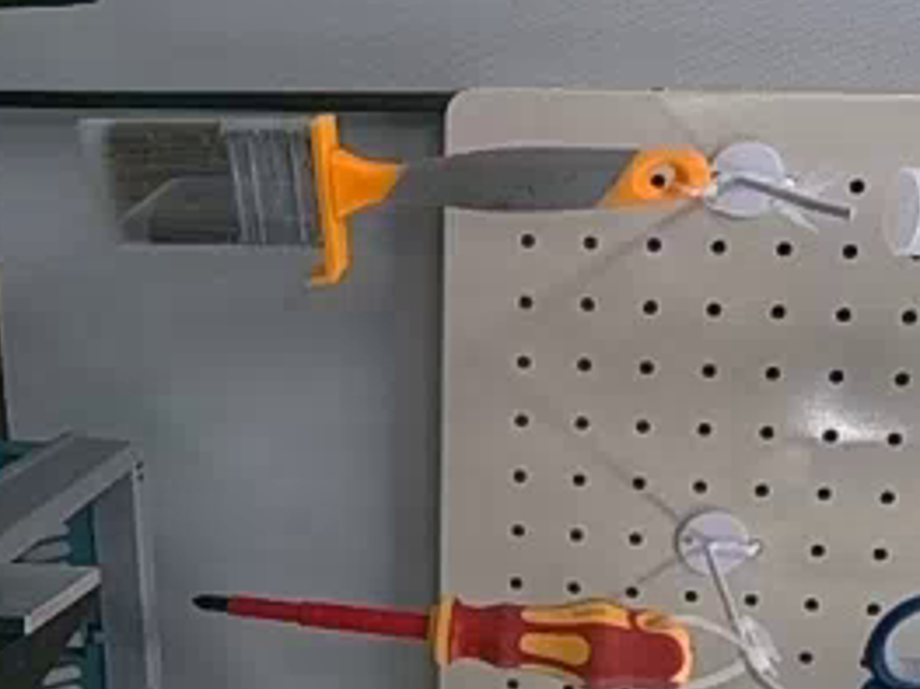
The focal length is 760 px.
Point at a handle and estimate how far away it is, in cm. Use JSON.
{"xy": [606, 645], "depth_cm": 28.7}
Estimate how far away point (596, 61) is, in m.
0.366
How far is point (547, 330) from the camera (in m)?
0.375
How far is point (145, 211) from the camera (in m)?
0.285
